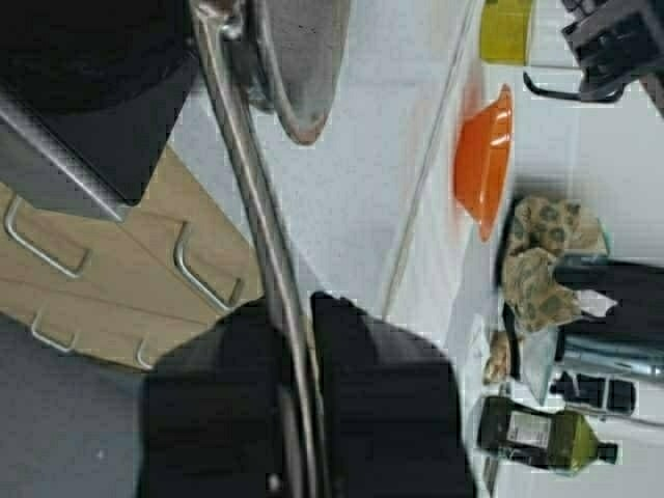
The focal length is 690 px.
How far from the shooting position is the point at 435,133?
72.2 cm

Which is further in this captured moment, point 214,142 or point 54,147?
point 214,142

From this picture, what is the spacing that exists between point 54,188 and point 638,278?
1.650 metres

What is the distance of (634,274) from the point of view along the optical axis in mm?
1668

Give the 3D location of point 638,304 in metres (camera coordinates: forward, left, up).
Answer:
(1.670, -0.753, -0.092)

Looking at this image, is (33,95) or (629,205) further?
(629,205)

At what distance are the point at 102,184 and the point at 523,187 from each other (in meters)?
1.408

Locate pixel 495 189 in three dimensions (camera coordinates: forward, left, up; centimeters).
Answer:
(94.6, -22.7, 10.8)

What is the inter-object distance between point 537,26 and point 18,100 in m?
0.776

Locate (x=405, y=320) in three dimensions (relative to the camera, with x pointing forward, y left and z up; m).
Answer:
(0.677, -0.073, -0.053)

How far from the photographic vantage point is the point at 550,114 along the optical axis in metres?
1.339

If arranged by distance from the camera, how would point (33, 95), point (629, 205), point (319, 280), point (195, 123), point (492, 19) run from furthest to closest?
1. point (629, 205)
2. point (492, 19)
3. point (319, 280)
4. point (195, 123)
5. point (33, 95)

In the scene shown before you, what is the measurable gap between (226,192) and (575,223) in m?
1.207

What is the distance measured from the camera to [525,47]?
0.871 m

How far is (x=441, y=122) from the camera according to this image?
2.411 ft

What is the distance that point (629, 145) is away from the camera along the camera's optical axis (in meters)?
1.360

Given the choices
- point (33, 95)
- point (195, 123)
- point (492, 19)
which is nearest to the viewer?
point (33, 95)

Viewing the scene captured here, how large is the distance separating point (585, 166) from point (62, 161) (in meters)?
1.373

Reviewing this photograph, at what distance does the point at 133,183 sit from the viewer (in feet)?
0.864

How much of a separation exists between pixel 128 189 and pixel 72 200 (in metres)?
0.021

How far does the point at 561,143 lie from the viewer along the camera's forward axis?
4.606ft

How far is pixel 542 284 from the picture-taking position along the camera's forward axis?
1434 mm
